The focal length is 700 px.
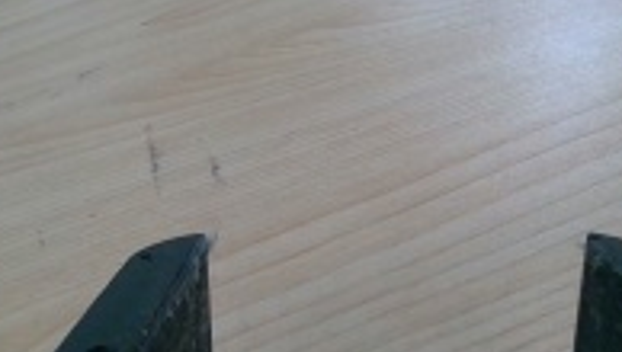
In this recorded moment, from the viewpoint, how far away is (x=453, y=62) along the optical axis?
266mm

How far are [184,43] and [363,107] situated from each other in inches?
3.96

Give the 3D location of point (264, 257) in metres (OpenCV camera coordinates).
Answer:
(-0.014, 0.025, 0.213)

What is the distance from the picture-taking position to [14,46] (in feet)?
1.131

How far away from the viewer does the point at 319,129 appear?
25.2 centimetres

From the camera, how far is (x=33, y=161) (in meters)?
0.273

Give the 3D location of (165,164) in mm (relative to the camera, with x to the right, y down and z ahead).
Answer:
(-53, -4, 255)

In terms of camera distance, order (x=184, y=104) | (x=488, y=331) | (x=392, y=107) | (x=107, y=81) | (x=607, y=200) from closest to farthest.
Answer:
(x=488, y=331)
(x=607, y=200)
(x=392, y=107)
(x=184, y=104)
(x=107, y=81)

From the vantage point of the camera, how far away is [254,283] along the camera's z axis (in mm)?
206

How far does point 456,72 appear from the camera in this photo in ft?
0.856

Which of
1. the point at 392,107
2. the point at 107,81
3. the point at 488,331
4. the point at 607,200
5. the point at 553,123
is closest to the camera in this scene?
the point at 488,331

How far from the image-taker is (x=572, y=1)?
279 millimetres

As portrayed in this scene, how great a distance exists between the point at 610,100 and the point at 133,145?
17.1 centimetres

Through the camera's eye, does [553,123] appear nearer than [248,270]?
No

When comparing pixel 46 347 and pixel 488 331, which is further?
pixel 46 347

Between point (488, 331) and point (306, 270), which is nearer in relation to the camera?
point (488, 331)

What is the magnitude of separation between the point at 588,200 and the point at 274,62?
5.50 inches

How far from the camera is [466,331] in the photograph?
0.587 feet

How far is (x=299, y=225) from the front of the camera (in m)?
0.220

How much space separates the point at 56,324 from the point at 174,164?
0.072 metres

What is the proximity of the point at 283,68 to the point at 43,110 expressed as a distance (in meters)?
0.103

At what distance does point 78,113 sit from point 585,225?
0.661 feet

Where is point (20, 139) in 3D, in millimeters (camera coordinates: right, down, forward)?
(-117, -14, 285)
